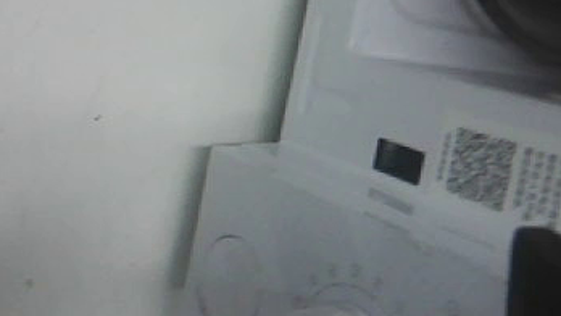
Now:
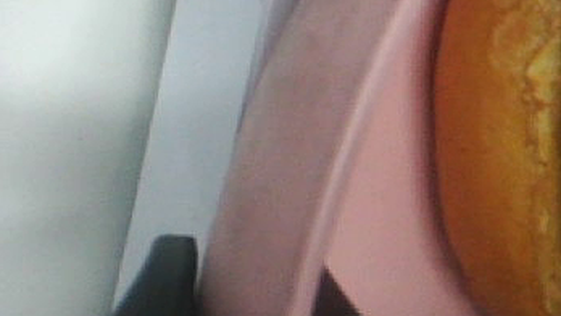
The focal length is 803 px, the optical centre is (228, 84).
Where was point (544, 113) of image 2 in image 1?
out of view
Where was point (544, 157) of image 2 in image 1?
out of view
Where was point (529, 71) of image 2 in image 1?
out of view
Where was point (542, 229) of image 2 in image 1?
out of view
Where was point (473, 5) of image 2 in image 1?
out of view
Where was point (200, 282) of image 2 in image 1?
on the gripper
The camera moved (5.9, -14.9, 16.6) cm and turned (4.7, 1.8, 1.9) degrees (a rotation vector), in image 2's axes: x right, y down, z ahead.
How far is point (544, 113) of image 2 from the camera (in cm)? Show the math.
Match in image 1: out of view, so can't triangulate
Depth ≈ 12.3 cm
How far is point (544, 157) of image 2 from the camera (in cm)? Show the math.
Match in image 1: out of view, so can't triangulate
Depth ≈ 12.3 cm
